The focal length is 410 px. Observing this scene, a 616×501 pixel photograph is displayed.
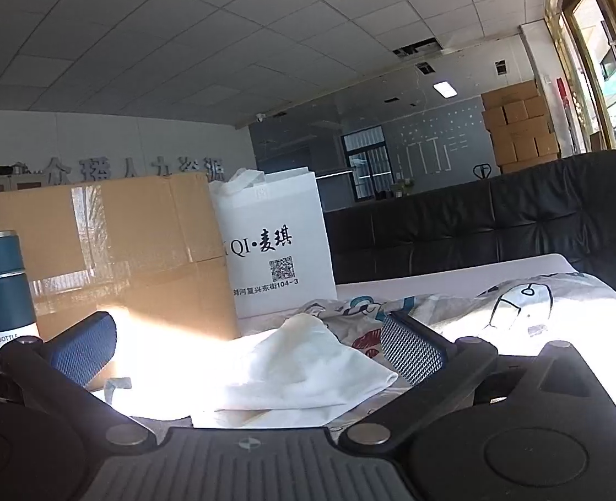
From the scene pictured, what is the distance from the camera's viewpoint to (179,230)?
0.57 metres

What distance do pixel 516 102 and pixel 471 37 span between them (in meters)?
1.42

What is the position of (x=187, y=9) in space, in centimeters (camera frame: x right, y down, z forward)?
(-84.6, -177.2, 256.5)

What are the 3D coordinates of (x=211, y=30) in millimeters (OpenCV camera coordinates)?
(-752, -1813, 2989)

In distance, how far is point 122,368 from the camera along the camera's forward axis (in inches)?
19.34

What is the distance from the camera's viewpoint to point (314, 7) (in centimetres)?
298.7

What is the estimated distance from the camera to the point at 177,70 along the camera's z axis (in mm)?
3600

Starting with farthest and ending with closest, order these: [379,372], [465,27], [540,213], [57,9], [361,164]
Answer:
1. [361,164]
2. [465,27]
3. [57,9]
4. [540,213]
5. [379,372]

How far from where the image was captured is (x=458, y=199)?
1571mm

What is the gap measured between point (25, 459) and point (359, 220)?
183.3 centimetres

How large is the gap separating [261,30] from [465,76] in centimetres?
321.7

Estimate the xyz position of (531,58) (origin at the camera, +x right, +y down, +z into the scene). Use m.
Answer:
(2.677, -2.095, 3.870)

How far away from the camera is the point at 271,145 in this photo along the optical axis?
6.08 metres

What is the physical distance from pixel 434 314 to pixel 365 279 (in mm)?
1396

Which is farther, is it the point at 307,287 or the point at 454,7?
the point at 454,7

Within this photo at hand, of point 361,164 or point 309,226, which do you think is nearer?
point 309,226

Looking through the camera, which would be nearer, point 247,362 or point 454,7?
point 247,362

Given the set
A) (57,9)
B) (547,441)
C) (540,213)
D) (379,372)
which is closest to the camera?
(547,441)

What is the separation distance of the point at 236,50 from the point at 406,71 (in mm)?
2559

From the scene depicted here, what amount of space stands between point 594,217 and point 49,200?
1.57 m

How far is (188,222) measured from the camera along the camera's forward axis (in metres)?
0.59

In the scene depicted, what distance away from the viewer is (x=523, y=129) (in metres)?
3.25

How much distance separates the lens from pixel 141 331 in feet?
1.69
